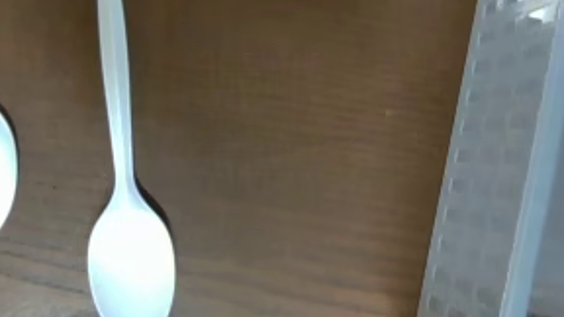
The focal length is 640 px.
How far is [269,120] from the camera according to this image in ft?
0.960

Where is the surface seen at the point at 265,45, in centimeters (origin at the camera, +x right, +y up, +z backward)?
(-0.9, 5.1, -29.1)

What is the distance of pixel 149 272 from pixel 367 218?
0.104m

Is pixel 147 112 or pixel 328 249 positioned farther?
pixel 328 249

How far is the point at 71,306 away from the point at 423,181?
0.173 meters

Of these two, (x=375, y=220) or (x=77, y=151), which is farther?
(x=375, y=220)

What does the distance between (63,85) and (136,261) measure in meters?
0.084

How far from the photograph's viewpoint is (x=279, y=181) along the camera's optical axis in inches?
11.59

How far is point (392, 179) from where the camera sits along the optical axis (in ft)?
1.007

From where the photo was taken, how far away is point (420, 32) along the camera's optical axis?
30.8 cm

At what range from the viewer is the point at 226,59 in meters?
0.288

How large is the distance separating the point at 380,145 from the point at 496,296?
94 millimetres

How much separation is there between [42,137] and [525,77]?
7.76 inches

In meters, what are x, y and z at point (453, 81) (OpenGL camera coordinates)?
(0.079, 0.037, -0.313)

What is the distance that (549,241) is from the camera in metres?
0.325

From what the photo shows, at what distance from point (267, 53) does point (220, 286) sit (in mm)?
108

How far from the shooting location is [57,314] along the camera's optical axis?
273 millimetres

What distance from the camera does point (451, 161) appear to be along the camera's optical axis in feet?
1.011

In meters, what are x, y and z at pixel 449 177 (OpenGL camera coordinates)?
(0.076, -0.009, -0.304)

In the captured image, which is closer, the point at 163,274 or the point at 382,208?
the point at 163,274

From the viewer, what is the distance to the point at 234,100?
0.289 metres
